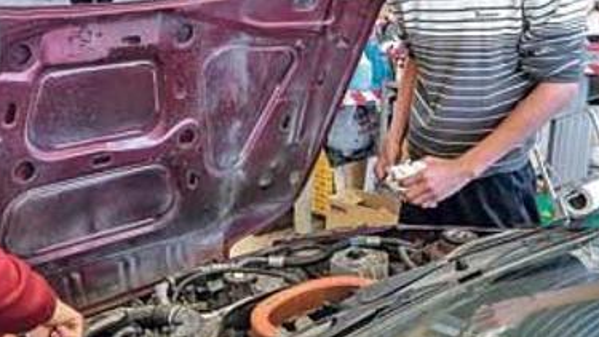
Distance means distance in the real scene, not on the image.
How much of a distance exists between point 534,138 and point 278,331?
114 centimetres

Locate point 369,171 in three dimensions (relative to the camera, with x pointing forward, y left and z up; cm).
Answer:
(424, -38, -2)

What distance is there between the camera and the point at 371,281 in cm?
160

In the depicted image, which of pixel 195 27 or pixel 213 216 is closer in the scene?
pixel 195 27

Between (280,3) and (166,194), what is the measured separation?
1.86ft

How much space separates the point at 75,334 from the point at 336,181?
3.13m

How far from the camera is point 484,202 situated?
2.24 meters

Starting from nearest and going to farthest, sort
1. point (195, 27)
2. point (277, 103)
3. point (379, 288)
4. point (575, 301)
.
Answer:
1. point (575, 301)
2. point (379, 288)
3. point (195, 27)
4. point (277, 103)

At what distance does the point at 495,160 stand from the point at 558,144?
182 cm

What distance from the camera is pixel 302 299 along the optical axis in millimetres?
1524

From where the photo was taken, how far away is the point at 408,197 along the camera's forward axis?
6.68ft

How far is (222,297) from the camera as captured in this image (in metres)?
1.69

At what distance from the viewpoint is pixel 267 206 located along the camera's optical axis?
2146 mm

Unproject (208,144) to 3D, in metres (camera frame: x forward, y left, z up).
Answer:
(1.89, 0.25, 0.06)

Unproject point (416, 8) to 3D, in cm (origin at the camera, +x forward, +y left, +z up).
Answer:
(213, -32, 45)

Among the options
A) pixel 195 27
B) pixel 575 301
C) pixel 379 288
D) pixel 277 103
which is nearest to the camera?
pixel 575 301

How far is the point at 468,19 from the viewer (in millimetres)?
2035

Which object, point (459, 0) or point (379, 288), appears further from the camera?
point (459, 0)

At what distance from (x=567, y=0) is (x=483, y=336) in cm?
127

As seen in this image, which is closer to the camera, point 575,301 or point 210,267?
point 575,301

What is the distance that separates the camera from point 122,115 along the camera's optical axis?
168cm

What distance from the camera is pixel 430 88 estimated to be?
2.23 meters

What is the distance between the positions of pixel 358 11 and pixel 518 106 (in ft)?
1.62
